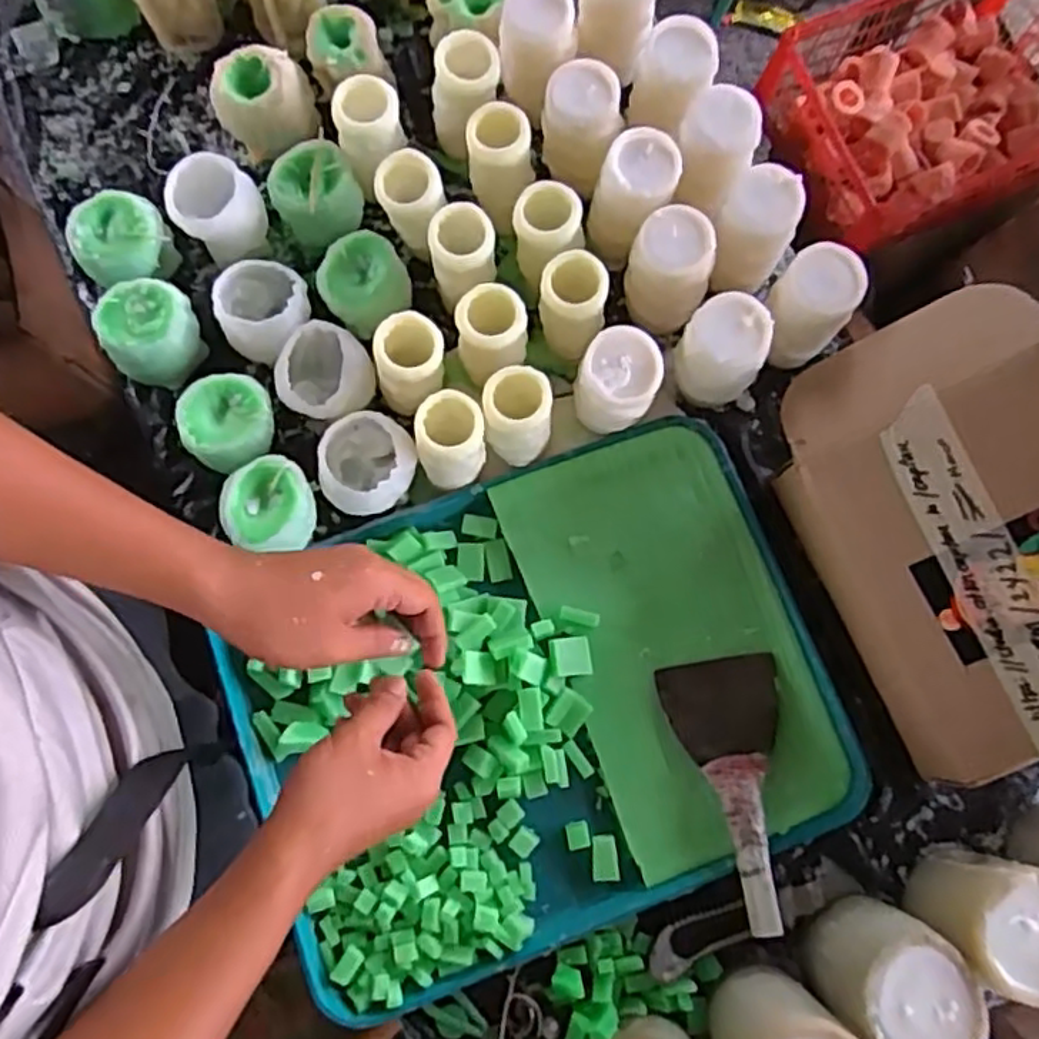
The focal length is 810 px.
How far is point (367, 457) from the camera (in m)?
0.616
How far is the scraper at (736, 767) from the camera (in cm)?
61.0
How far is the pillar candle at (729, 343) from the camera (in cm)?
64.4
